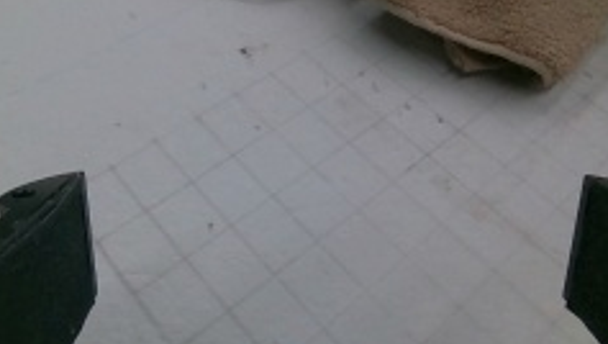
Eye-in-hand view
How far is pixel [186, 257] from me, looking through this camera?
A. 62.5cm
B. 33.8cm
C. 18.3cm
C.
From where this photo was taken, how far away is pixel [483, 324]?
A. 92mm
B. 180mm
B.
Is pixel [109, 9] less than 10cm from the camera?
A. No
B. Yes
A.
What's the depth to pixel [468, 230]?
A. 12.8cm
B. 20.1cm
B.
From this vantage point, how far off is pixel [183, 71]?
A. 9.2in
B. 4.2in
A.
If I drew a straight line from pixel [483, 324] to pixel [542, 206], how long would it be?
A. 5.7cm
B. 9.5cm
A.
